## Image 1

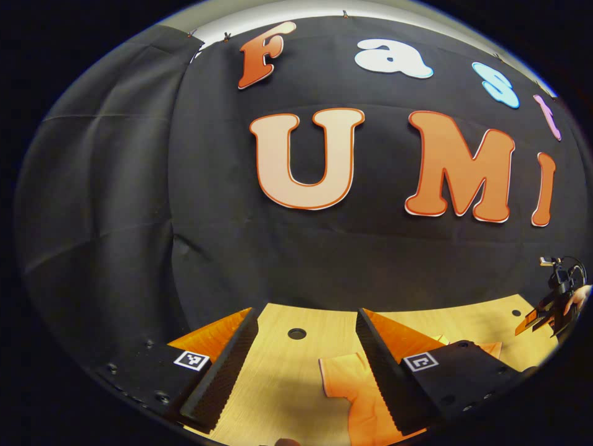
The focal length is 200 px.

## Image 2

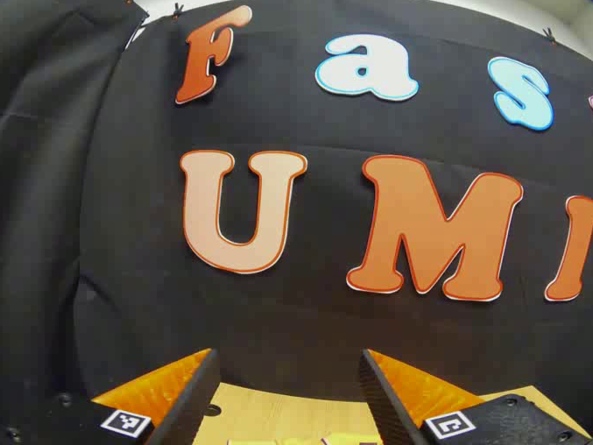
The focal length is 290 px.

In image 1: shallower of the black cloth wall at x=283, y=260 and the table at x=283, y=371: The table
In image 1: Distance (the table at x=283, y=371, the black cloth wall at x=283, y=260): 38.2 centimeters
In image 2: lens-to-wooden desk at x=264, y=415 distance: 52.6 centimeters
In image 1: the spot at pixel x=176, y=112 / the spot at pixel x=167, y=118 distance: 4.4 centimeters
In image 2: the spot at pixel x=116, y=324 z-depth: 61.1 centimeters
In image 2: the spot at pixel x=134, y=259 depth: 64.2 centimeters
